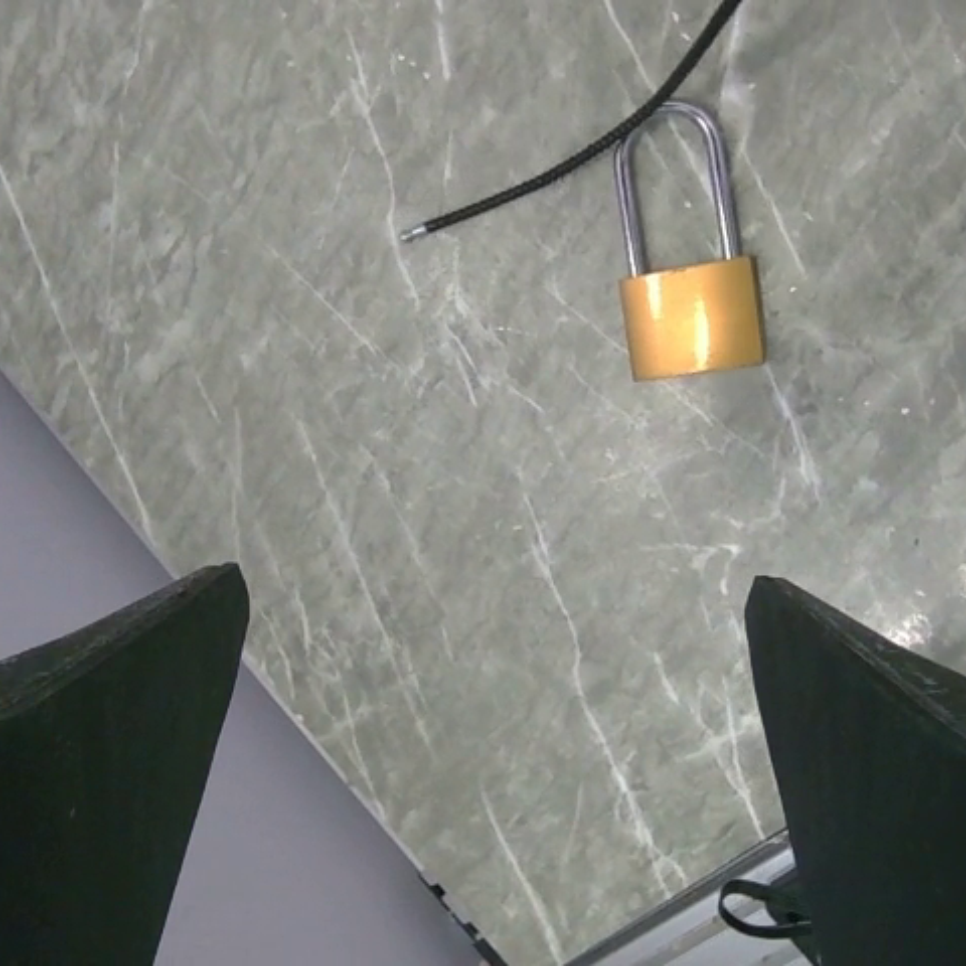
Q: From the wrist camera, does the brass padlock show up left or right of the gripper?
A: right
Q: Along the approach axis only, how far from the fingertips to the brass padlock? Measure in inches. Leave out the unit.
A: 8.2
